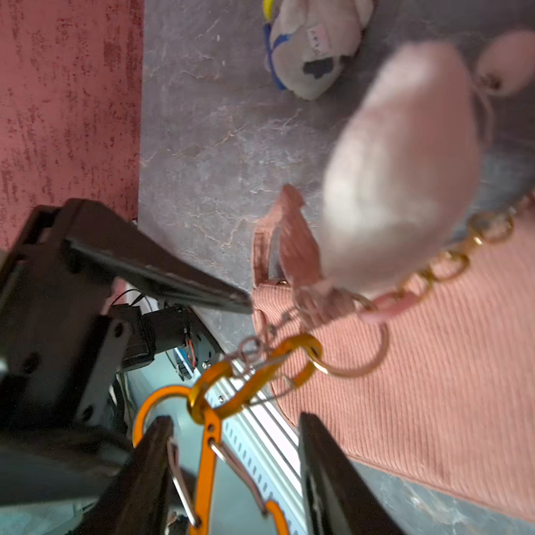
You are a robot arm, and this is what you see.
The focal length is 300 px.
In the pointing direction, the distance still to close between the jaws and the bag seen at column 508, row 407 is 1.9 in.
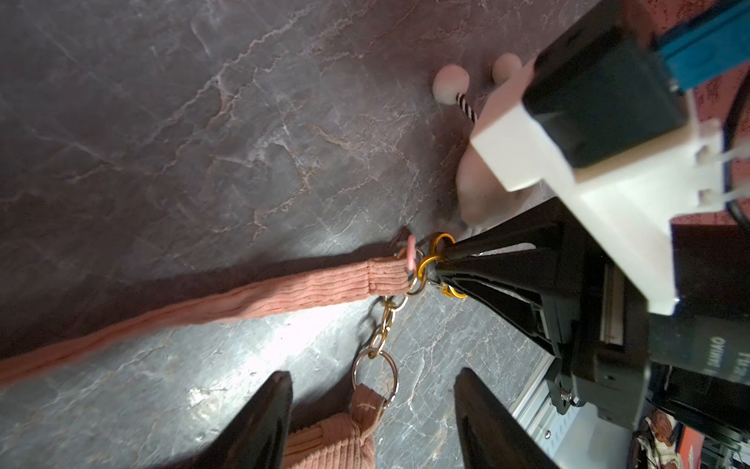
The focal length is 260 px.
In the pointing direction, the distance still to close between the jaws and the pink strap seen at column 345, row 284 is 2.3 in.
